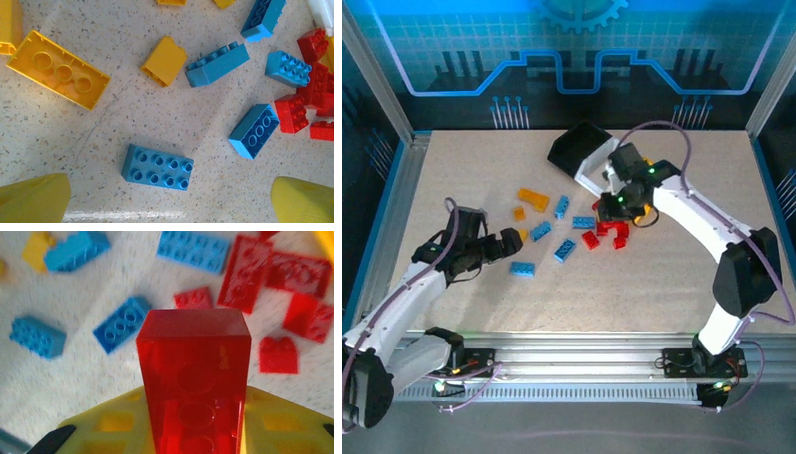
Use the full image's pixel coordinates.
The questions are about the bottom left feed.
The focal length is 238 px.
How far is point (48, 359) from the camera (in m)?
0.28
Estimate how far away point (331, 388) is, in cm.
21.3
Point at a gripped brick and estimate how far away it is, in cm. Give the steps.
Location: (193, 381)
Edge pixels: (143, 381), (246, 381)
Apparent size = 246 - 143 = 103 px
Actual size ≈ 3.0 cm
Depth = focal length × actual size / apparent size = 238 × 3.0 / 103 = 6.9 cm
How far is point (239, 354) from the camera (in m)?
0.07
